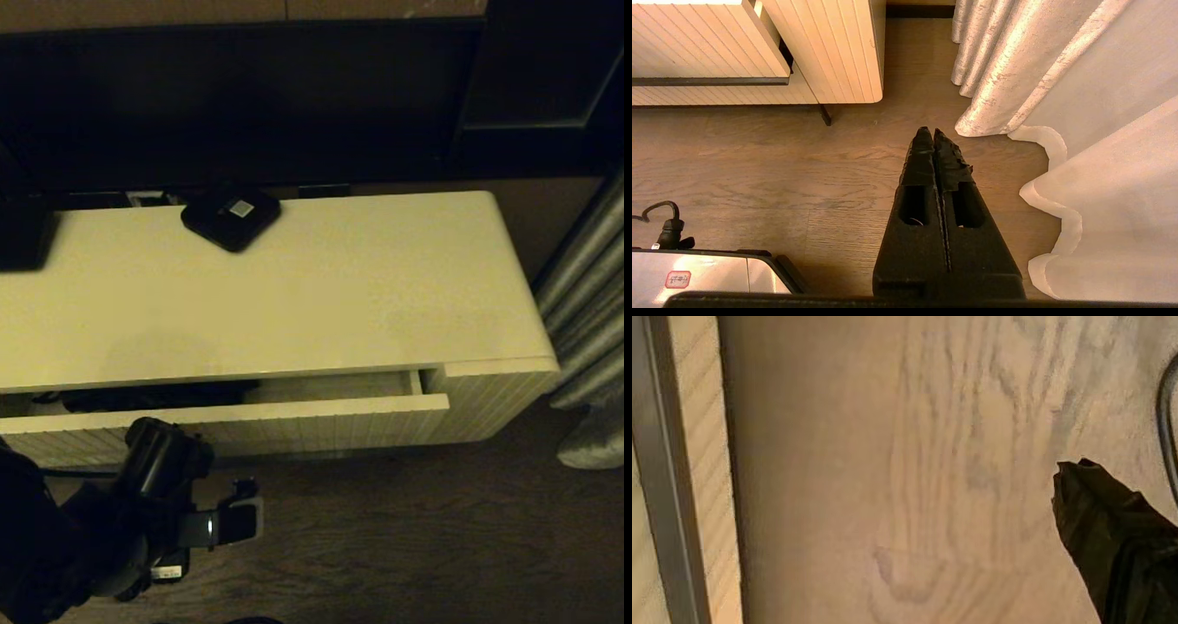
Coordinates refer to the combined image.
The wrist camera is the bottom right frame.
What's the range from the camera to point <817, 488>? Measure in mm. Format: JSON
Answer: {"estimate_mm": 532}
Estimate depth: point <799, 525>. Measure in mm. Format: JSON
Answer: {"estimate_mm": 564}
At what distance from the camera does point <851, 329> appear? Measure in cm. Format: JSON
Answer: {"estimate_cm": 44.1}
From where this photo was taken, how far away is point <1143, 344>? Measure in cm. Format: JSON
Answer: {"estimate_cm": 42.6}
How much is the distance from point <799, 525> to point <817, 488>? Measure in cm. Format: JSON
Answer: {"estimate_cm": 5.1}
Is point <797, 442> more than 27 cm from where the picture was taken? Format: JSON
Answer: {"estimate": true}
